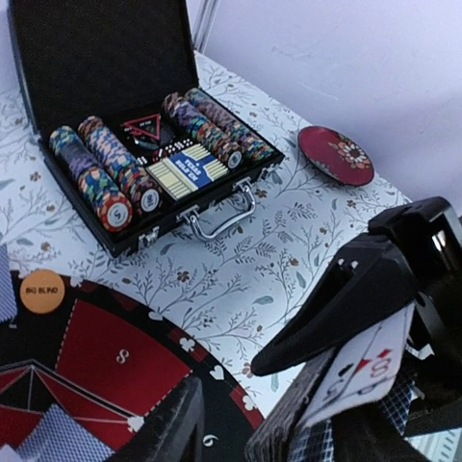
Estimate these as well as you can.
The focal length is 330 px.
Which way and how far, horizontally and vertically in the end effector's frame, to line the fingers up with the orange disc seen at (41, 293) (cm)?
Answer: The alignment correction needed for the orange disc seen at (41, 293) in the tool frame is 22.3 cm left and 8.7 cm down.
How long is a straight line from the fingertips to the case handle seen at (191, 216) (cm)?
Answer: The case handle seen at (191, 216) is 29.7 cm away.
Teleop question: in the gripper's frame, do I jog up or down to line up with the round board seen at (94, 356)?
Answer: For pointing at the round board seen at (94, 356), the required vertical shift in the end effector's frame is down.
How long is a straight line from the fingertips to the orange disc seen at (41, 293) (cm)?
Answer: The orange disc seen at (41, 293) is 28.2 cm away.
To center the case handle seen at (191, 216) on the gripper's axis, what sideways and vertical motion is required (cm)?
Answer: In the end effector's frame, pointing the fingers straight at the case handle seen at (191, 216) calls for a shift of 8.8 cm left and 6.1 cm down.
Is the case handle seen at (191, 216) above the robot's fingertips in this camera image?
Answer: Yes.
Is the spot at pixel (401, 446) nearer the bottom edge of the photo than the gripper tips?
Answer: Yes.
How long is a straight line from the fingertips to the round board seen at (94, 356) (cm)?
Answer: The round board seen at (94, 356) is 23.8 cm away.
